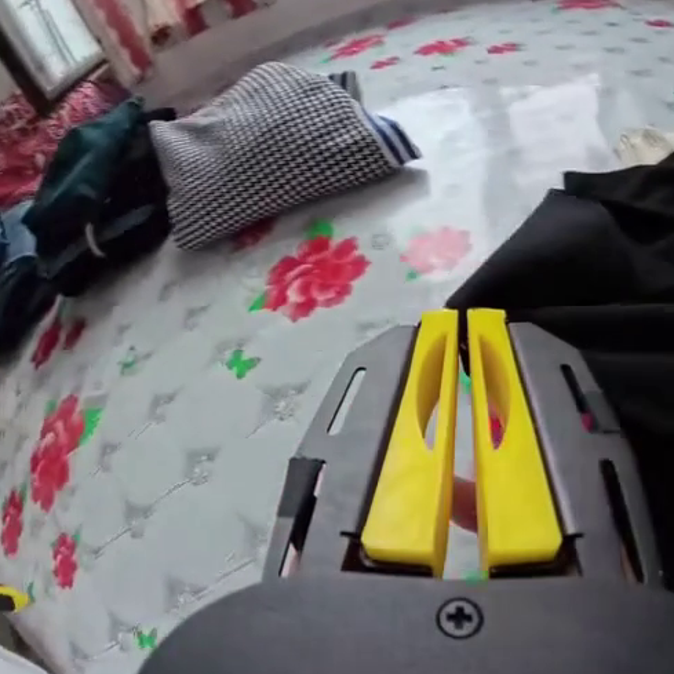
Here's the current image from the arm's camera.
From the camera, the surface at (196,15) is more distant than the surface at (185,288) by 65.5 cm.
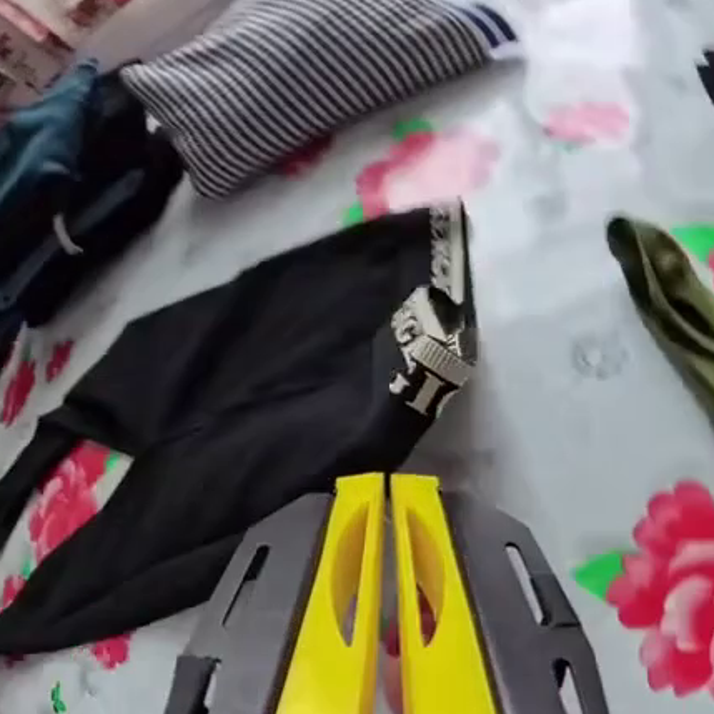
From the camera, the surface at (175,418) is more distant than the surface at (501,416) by 14.5 cm.
